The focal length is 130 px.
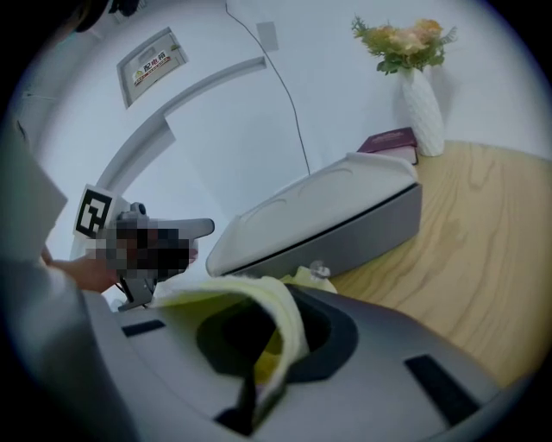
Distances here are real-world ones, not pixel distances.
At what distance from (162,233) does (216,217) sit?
0.74 meters

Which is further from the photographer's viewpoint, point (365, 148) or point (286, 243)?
point (365, 148)

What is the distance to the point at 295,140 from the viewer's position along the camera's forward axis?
0.71 m

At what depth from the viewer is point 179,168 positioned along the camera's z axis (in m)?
0.67

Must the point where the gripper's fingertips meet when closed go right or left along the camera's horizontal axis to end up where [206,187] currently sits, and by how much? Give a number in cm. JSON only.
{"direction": "left", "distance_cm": 42.6}

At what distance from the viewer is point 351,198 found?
4.47 inches

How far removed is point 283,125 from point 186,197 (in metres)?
0.75

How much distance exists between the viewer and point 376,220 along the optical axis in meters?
0.10

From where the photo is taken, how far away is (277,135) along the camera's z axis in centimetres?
67.5

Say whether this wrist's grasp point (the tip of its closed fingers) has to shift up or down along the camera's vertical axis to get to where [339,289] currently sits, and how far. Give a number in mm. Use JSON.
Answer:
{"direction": "down", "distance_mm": 20}

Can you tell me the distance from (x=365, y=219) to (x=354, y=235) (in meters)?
0.02

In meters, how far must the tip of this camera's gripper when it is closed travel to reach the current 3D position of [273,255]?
0.02

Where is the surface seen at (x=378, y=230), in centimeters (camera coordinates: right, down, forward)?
(8.7, 0.9, 10.2)

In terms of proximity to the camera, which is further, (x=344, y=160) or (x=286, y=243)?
(x=344, y=160)

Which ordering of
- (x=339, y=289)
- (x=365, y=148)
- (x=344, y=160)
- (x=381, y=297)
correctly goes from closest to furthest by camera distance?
(x=381, y=297)
(x=339, y=289)
(x=344, y=160)
(x=365, y=148)

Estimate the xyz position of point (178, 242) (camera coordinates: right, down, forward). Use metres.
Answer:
(-0.129, 0.027, 0.136)

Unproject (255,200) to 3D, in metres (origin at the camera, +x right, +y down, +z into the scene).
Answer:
(-0.161, -0.120, 0.773)

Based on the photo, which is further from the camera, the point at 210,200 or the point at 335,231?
the point at 210,200

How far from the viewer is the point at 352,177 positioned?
0.14 metres

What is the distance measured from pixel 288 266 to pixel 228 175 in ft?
2.31

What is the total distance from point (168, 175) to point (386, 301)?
3.500 feet

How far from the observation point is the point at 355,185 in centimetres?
12.6

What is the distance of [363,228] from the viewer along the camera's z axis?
0.332 feet

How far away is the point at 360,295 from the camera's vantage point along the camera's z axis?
0.10 m

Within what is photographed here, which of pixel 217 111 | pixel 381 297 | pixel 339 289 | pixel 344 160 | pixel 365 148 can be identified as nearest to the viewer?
pixel 381 297

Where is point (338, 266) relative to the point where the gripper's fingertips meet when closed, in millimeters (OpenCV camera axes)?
(63, -7, 14)

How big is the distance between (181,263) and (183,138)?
0.75 metres
